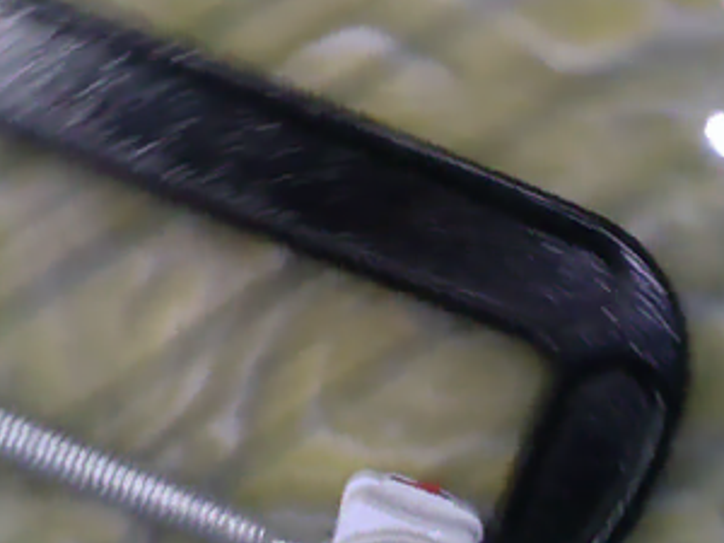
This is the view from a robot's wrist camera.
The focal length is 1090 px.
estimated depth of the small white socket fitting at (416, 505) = 31.0cm.
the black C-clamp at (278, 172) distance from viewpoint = 32.9cm.
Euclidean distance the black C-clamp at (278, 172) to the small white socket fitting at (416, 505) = 10.7cm.
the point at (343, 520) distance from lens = 29.7cm.
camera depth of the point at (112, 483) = 32.5cm.
